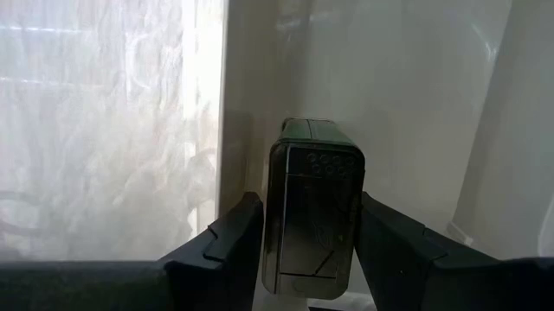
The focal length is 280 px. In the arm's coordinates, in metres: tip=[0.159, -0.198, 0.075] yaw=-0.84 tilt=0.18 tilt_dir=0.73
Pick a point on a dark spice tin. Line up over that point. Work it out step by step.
Dark spice tin: pixel (312, 217)
Going straight down, the gripper lands at: (305, 207)
Offset right in the image ≈ 0.001 m
Offset up in the image ≈ 0.004 m
Image right, in the arm's axes = (cos(yaw), sin(yaw)) = (cos(-0.84), sin(-0.84)) = (0.667, -0.745)
Image up, in the arm's axes = (-sin(yaw), cos(yaw)) = (0.745, 0.667)
Move = offset right × image right + offset up × image up = 0.001 × (0.667, -0.745) + 0.004 × (0.745, 0.667) = (0.004, 0.002) m
Goal = tip + move = (0.159, -0.198) + (0.004, 0.002) = (0.163, -0.196) m
Length of the move = √(0.004² + 0.002²) = 0.004 m
Lined up before the move (within 0.02 m)? 0.004 < 0.02, so yes
